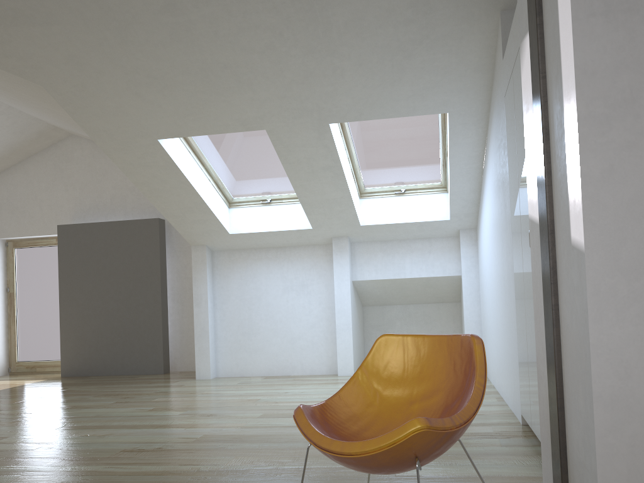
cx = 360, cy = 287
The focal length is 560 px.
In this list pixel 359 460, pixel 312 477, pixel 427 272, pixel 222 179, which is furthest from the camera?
pixel 427 272

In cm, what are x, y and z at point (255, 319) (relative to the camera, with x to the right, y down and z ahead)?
(-136, 41, 723)

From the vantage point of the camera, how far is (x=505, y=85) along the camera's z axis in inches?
148

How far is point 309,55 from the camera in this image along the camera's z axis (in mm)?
4255

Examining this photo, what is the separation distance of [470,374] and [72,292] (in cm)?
763

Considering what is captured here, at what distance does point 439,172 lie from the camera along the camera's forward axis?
6.30 metres

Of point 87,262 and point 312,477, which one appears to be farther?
point 87,262

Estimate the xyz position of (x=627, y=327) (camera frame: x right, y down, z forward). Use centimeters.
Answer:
(62, 9, 130)

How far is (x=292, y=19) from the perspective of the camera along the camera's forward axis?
396 cm

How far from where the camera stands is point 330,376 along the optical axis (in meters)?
6.88

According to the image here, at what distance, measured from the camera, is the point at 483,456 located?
305 centimetres

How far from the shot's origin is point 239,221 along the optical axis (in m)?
6.88

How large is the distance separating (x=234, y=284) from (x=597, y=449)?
251 inches

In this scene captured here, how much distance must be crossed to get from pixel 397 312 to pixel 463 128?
333 cm

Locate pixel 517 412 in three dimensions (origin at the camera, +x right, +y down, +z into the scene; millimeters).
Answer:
(1114, 886, 3955)

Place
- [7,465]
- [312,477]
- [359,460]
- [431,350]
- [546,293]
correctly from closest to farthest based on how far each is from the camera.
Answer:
[546,293] → [359,460] → [431,350] → [312,477] → [7,465]

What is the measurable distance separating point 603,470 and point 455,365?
3.32 feet

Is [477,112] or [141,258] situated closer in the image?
[477,112]

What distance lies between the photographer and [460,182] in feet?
19.0

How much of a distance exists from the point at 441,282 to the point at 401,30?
3.59 m

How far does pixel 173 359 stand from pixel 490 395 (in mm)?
5110

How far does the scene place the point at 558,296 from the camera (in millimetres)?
1637

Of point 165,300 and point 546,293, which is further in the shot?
point 165,300
